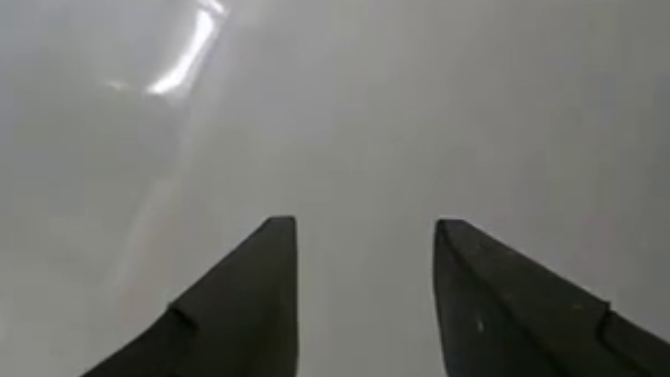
Checking: how far is the spot at <371, 291> from my camera right now? 32.1 cm
depth of the spot at <604, 355> 6.8 cm
What is the depth value of the spot at <336, 114>? 30.1 cm
